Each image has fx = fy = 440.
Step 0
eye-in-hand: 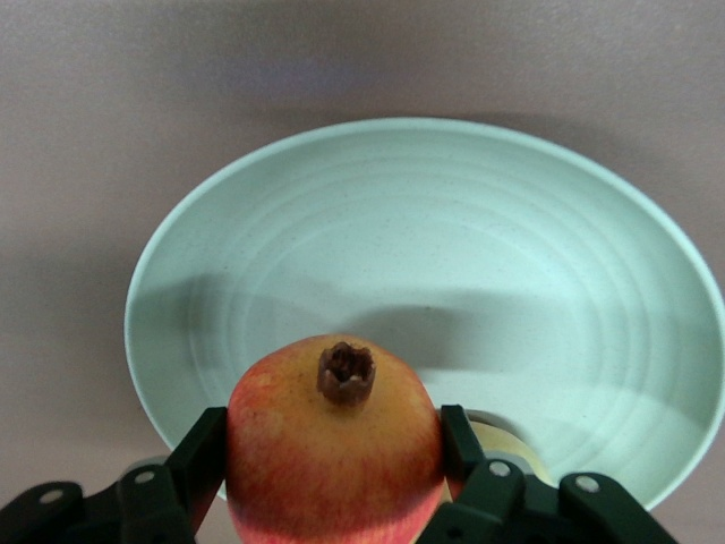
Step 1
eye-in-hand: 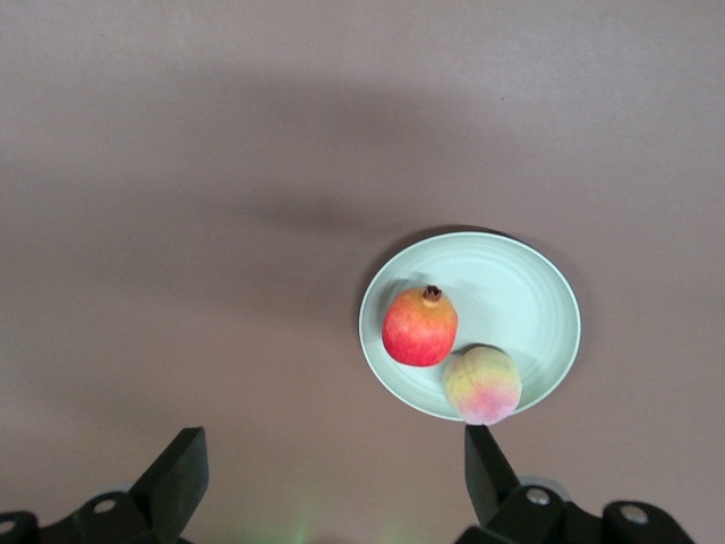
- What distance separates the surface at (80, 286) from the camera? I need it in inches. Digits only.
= 21.8
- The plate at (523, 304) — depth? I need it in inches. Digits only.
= 17.8
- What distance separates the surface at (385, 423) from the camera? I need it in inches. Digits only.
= 21.6
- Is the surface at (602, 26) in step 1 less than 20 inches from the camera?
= Yep
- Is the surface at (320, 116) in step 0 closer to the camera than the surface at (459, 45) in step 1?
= Yep
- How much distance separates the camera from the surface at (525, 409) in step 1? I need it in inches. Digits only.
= 18.7
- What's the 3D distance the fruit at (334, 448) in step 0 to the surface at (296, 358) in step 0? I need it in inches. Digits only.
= 1.3
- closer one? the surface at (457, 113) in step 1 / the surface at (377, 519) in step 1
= surface at (457, 113) in step 1
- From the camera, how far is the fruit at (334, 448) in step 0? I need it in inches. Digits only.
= 4.6
